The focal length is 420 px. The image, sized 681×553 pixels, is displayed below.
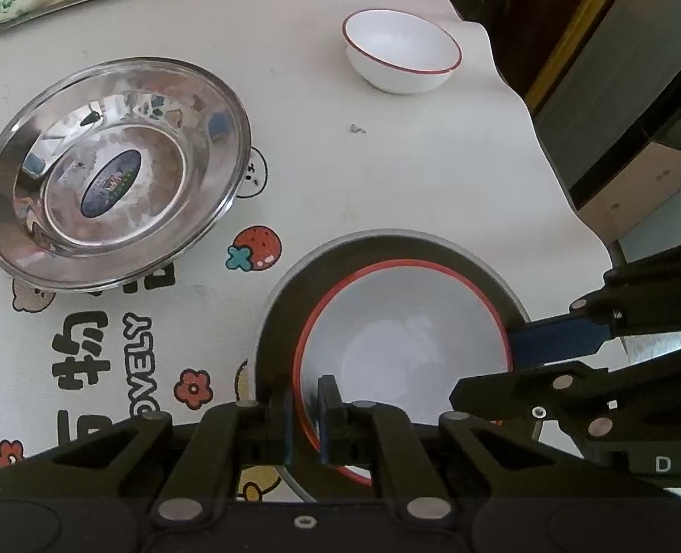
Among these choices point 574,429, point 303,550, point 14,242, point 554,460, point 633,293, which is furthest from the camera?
point 14,242

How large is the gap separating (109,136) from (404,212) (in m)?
0.194

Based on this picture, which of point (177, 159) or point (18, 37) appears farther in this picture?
point (18, 37)

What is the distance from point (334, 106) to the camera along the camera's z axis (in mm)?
284

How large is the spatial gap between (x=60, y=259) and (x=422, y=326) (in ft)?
0.579

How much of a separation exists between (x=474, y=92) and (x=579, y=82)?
2.282 feet

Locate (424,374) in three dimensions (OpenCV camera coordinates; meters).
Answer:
(0.035, 0.040, 0.170)

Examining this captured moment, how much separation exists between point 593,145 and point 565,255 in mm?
701

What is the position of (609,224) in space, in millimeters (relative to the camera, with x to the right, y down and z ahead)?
(715, -140, 953)

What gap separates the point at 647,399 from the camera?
91 mm

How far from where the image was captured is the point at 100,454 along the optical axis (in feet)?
0.237

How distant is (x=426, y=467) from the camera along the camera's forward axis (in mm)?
74

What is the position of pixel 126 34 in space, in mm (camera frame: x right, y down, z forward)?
(-178, -211, 287)

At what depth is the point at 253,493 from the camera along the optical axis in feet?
0.585

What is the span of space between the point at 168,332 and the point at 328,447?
129mm

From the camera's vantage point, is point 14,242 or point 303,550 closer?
point 303,550

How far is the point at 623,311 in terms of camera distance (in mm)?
144

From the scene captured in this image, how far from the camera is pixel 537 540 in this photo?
0.158 feet

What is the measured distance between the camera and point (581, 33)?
0.716m

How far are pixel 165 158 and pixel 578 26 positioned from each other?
921 mm

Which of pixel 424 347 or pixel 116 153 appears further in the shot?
pixel 116 153

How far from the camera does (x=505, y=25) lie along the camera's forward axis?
0.930 meters

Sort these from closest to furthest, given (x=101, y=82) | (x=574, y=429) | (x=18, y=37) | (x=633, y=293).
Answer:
(x=574, y=429), (x=633, y=293), (x=101, y=82), (x=18, y=37)
